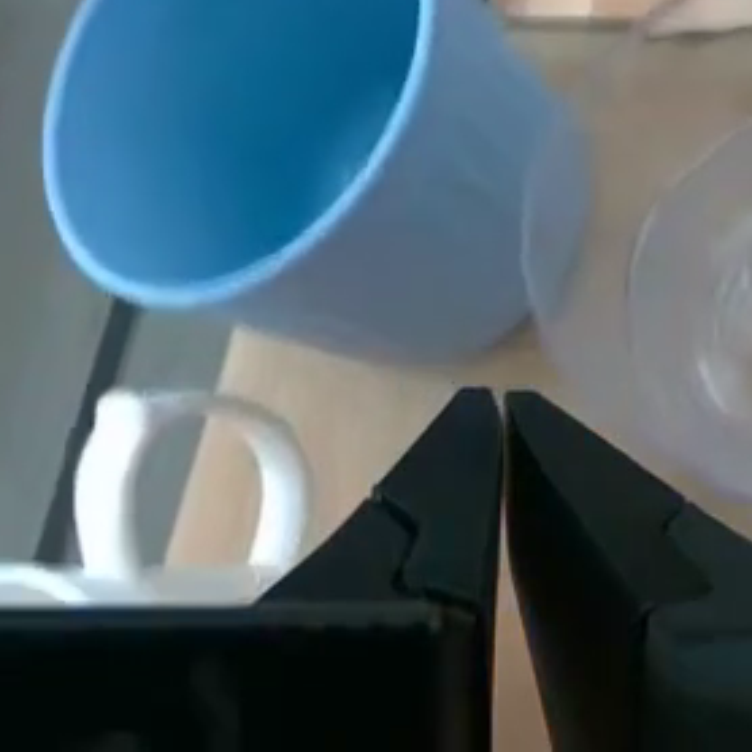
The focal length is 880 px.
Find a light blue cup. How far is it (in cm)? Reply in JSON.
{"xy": [252, 6], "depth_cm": 18.3}
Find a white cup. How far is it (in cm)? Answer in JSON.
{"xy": [114, 580], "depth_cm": 15.1}
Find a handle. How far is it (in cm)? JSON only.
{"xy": [131, 417], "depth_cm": 15.9}
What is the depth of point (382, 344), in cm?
17.5
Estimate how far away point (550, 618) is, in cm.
8.1
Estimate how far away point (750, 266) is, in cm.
16.9
